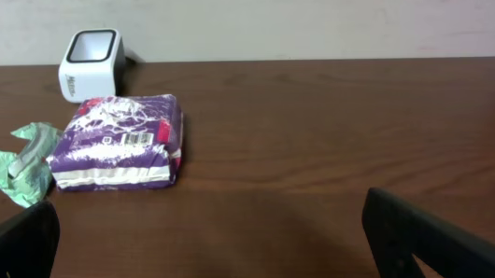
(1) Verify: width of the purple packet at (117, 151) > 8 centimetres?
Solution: yes
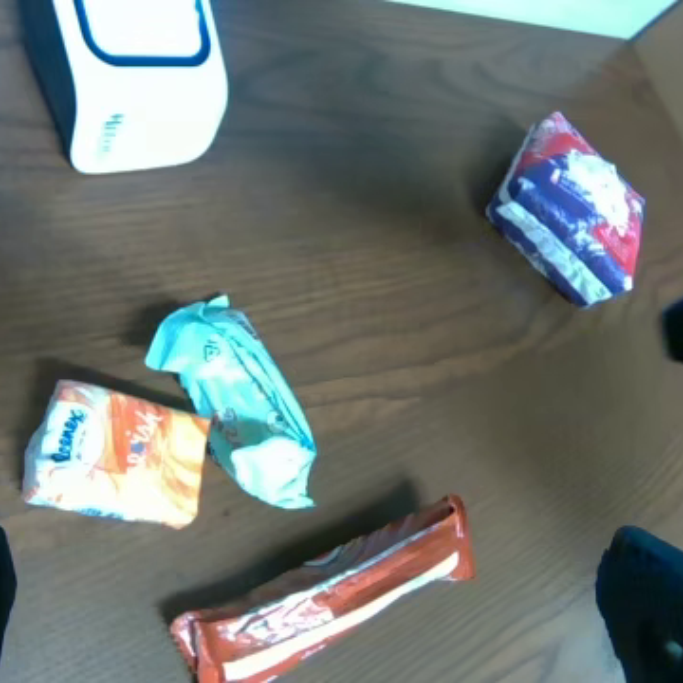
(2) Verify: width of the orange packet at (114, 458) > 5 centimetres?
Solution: yes
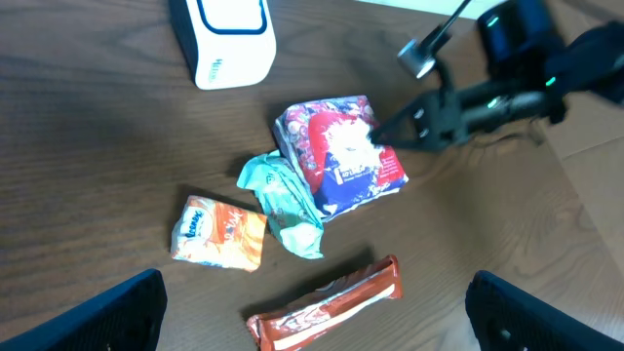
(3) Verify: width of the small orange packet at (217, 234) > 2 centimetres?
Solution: yes
